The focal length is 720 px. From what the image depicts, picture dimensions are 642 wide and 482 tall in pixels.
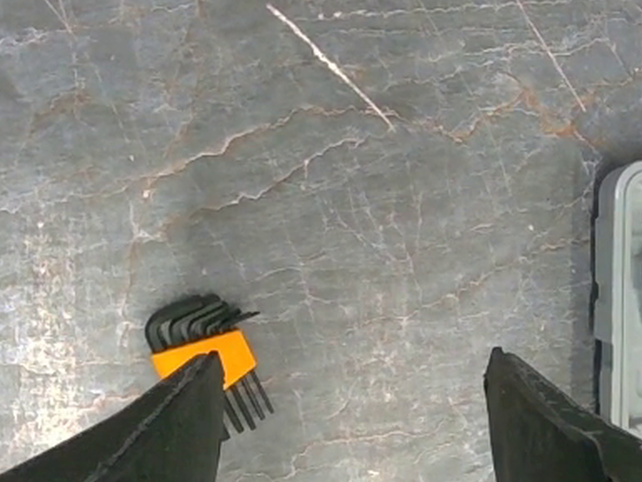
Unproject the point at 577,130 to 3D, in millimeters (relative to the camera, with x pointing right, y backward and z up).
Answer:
(114, -317, 49)

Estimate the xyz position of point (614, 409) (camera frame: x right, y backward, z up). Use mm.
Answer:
(134, -317, -77)

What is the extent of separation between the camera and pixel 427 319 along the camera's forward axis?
30.8cm

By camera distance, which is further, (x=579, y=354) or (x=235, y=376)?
(x=579, y=354)

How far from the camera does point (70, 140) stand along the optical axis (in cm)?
27.7

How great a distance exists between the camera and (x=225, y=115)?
28.7cm

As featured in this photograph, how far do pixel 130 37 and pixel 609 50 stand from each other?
7.99 inches

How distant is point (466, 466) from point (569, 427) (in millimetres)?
232

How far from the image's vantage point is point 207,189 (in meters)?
0.287

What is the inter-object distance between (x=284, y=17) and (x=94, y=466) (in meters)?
0.233

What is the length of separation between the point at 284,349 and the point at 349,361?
0.028m

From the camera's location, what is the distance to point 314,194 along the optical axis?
29.6 cm

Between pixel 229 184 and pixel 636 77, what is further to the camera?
pixel 636 77

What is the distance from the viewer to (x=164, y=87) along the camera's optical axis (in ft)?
0.926

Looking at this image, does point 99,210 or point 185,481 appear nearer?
point 185,481

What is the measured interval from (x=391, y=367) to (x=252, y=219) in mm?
86

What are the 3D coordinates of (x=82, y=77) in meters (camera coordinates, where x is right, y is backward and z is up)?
(-0.088, -0.277, 0.060)

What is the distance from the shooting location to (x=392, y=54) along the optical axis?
0.299 meters

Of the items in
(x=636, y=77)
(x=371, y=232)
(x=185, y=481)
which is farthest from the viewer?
(x=636, y=77)

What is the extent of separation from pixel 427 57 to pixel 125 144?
0.126 m

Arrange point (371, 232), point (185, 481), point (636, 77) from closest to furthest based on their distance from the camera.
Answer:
point (185, 481) → point (371, 232) → point (636, 77)

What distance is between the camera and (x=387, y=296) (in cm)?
30.4

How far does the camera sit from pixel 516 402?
117 mm
